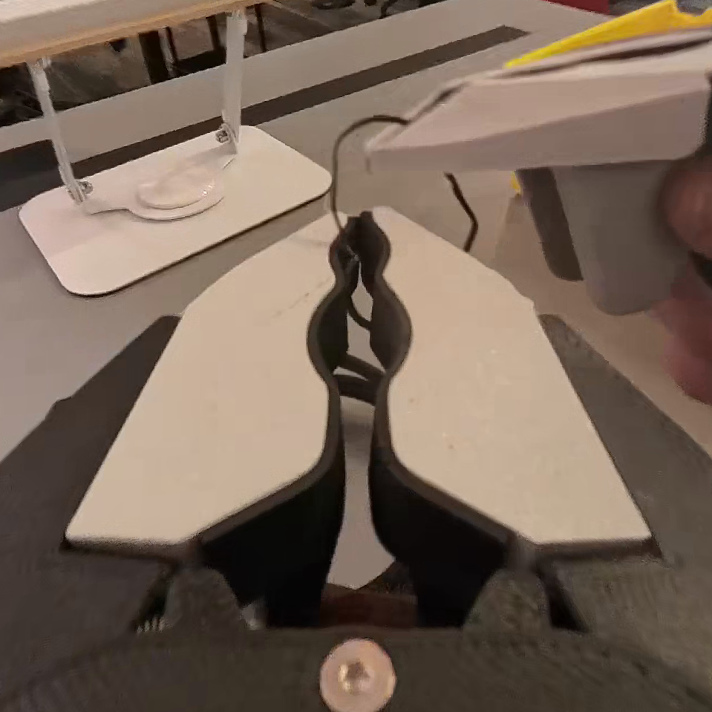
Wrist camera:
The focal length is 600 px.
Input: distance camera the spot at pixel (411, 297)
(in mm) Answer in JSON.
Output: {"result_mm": 98}
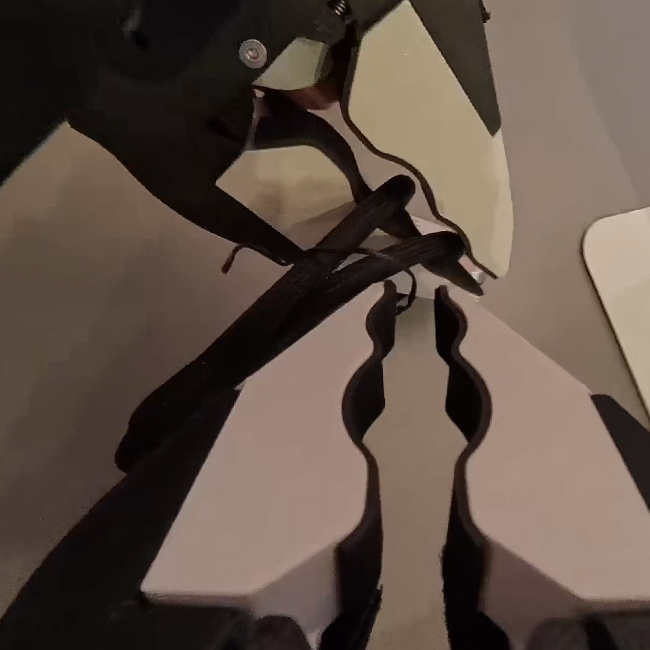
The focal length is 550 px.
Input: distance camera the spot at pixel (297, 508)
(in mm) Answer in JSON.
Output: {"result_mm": 75}
